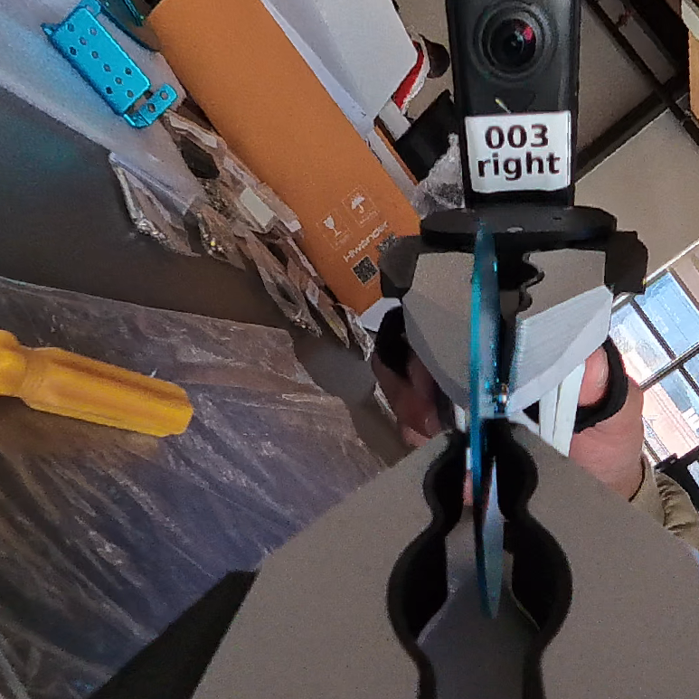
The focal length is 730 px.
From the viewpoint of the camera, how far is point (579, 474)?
0.359 ft

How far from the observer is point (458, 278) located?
22.7 cm

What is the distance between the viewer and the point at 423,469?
116 mm

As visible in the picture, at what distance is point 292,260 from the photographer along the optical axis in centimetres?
52.6

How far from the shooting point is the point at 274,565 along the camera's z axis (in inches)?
3.76

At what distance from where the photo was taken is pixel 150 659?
0.270 feet

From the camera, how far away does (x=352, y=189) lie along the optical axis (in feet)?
1.889

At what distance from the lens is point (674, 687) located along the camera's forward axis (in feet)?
0.220
